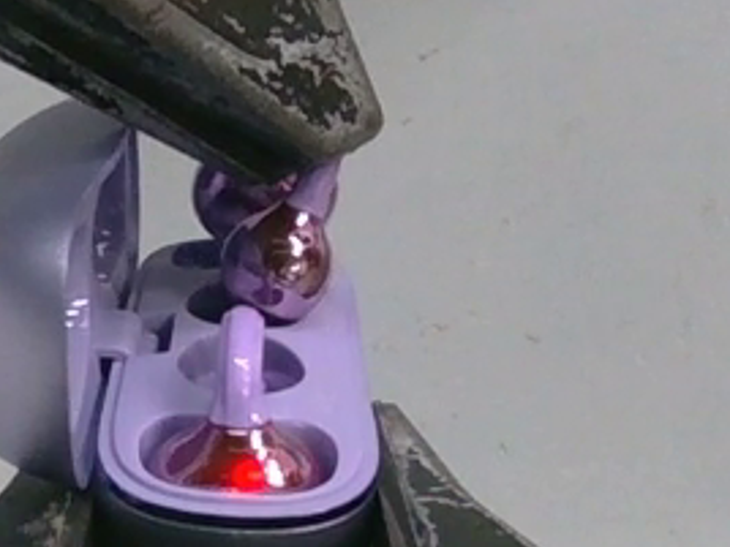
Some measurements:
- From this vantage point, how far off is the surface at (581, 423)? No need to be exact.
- About 362 mm.
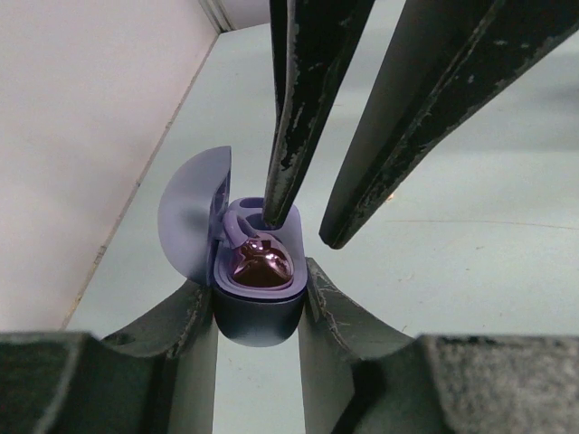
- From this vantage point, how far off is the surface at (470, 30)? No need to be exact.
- About 63 mm.
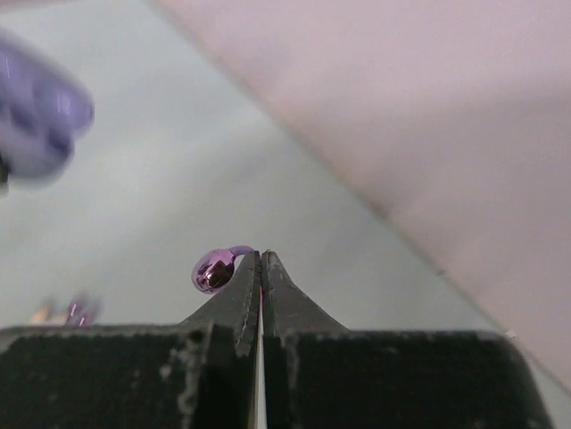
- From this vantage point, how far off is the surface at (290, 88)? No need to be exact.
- About 615 mm.
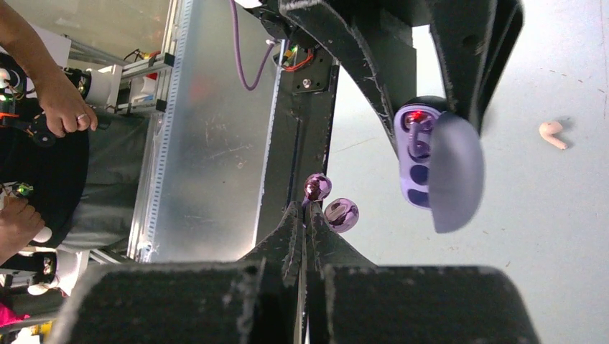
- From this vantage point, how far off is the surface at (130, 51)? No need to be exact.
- About 2006 mm.
